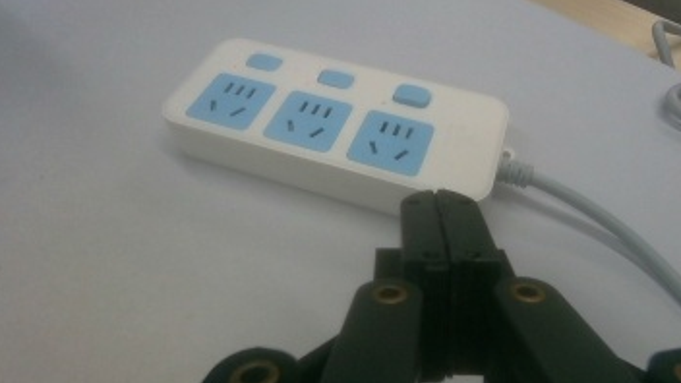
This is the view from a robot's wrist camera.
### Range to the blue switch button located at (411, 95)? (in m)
0.214 m from the camera.

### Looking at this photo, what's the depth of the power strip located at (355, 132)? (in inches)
It's about 7.9 in away.

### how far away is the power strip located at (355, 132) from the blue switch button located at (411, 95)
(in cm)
approx 3.6 cm

